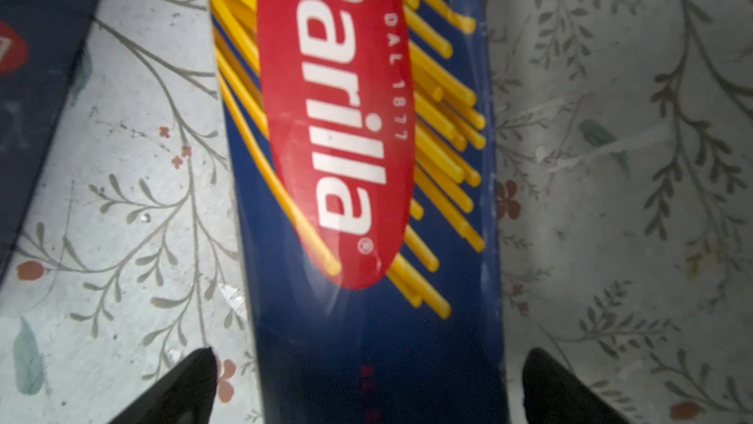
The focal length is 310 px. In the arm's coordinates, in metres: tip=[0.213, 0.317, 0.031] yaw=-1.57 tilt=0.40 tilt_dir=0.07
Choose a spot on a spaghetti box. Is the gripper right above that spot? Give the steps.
Spaghetti box: pixel (363, 205)
Where the gripper would land: (365, 366)
Gap right in the picture ≈ 0.000 m
Gap up in the picture ≈ 0.048 m
Picture right, in the arm's axes = (cos(yaw), sin(yaw)) = (cos(-1.57), sin(-1.57)) = (0.001, -1.000)
Picture up, in the arm's axes = (-sin(yaw), cos(yaw)) = (1.000, 0.001)
Move = gap right * picture right + gap up * picture up = 0.000 * (0.001, -1.000) + 0.048 * (1.000, 0.001) = (0.048, 0.000) m
Goal = tip + move = (0.213, 0.317) + (0.048, 0.000) = (0.261, 0.317) m
Distance to move = sqrt(0.048^2 + 0.000^2) = 0.048 m
Lined up (within 0.02 m)? 0.048 >= 0.02, so no
